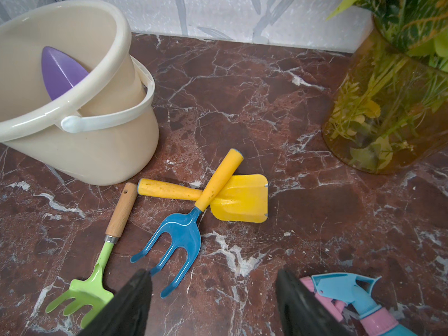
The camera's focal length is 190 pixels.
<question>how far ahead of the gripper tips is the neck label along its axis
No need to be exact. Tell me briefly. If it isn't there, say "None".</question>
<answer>None</answer>
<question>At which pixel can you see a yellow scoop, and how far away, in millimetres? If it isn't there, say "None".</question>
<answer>column 241, row 199, 282 mm</answer>
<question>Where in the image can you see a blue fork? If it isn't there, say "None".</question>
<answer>column 177, row 235</answer>
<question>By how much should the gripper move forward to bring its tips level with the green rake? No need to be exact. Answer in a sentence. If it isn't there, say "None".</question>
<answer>Moving straight along its axis, the tool tip reaches the level of the green rake after 104 mm.</answer>
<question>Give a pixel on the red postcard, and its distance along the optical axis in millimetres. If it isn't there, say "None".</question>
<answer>None</answer>
